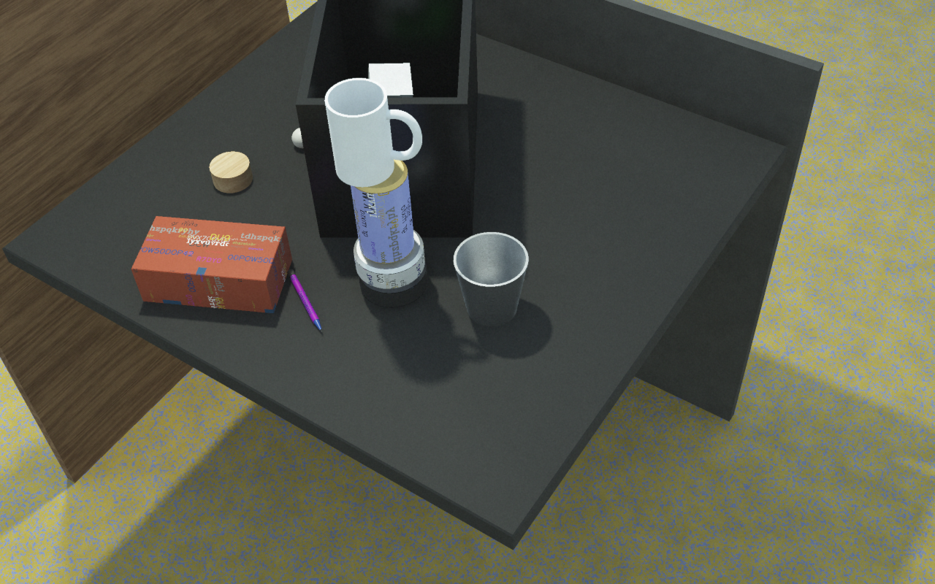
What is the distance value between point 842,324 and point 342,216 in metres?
1.216

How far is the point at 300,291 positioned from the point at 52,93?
21.28 inches

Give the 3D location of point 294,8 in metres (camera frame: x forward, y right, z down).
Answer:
(3.004, -0.471, -0.770)

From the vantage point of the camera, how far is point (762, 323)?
87.40 inches

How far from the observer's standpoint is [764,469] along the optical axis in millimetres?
1993

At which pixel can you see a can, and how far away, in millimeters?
[385,217], 1258 millimeters

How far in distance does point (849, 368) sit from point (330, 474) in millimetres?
1011

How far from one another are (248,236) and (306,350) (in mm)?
166

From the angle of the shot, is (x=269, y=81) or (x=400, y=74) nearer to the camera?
(x=400, y=74)

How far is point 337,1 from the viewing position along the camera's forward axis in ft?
4.976

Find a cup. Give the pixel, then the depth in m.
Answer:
(491, 268), 1.356 m

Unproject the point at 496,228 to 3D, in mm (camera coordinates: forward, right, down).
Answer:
(1452, 38, -83)

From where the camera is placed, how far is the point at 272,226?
1380 millimetres

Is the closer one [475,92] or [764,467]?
[475,92]

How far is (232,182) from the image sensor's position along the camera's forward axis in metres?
1.500

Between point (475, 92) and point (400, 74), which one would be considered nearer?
point (400, 74)

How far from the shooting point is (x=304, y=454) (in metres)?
2.044

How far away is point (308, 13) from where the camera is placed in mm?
1792

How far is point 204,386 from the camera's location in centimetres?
215.6
